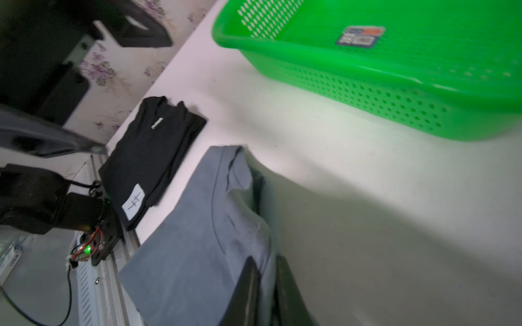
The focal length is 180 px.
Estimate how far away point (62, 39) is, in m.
0.141
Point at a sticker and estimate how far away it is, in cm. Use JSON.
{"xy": [131, 206], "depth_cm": 33.8}
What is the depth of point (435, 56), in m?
0.195
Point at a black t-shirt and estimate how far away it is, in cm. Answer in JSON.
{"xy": [138, 170], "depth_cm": 37.2}
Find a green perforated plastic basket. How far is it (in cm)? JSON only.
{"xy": [437, 76], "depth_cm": 10.3}
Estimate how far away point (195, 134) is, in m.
0.342
